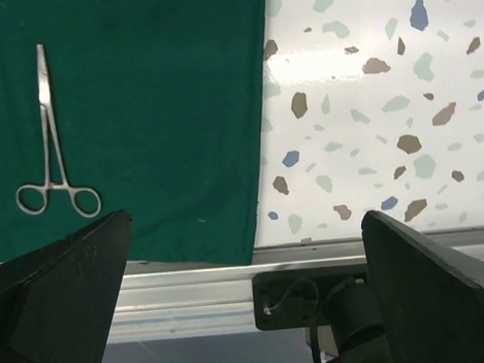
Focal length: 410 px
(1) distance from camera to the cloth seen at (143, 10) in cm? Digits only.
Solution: 26.8
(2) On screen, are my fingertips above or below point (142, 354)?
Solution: above
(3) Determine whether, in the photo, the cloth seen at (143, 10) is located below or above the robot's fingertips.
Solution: above
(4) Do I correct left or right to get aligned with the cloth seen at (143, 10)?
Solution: left
